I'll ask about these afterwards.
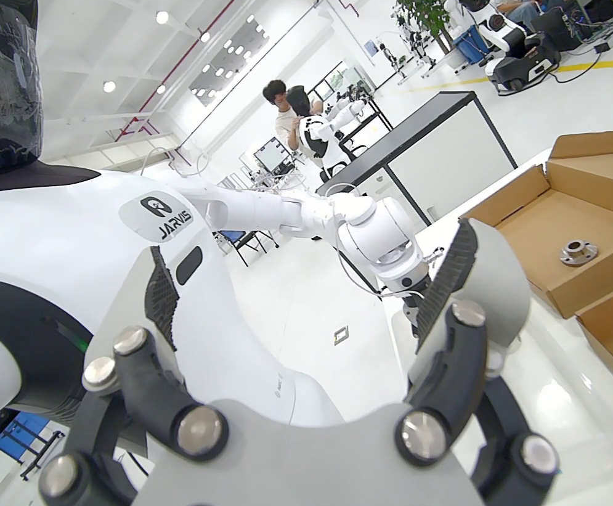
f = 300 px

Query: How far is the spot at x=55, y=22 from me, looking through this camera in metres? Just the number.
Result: 3.17
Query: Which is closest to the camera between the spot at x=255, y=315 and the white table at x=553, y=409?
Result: white table at x=553, y=409
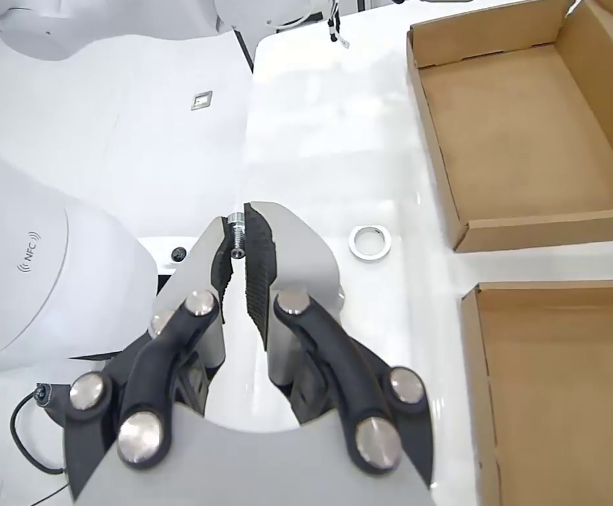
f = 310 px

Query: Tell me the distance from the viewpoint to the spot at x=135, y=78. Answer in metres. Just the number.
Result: 1.76
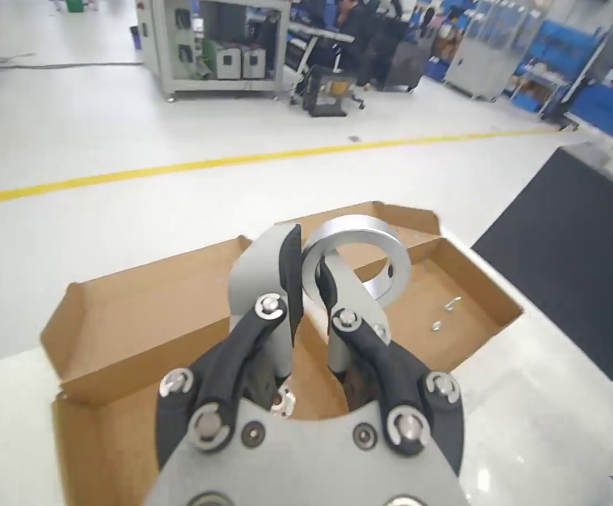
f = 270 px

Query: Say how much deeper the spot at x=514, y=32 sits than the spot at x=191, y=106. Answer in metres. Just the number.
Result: 1.43
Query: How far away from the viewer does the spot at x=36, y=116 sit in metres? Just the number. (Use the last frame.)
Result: 2.09
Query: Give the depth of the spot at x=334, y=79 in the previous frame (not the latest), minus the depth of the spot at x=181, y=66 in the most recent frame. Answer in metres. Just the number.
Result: -2.02
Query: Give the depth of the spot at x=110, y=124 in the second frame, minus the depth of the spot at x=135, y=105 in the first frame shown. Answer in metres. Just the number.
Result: -3.94
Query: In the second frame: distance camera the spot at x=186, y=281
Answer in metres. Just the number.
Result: 0.09
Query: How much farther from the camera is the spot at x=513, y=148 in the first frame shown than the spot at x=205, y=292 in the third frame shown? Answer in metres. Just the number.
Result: 1.79
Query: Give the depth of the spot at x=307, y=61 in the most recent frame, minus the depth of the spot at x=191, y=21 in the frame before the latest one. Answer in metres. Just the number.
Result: 2.63
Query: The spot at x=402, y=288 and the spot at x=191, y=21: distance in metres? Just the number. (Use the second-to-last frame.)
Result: 0.40
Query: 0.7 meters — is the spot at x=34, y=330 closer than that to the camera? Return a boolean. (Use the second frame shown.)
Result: True
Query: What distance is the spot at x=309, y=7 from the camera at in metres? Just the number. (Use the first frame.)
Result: 4.97
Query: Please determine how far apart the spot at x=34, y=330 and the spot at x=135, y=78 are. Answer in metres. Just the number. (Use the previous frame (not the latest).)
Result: 2.05
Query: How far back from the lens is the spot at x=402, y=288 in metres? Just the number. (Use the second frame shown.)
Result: 0.38
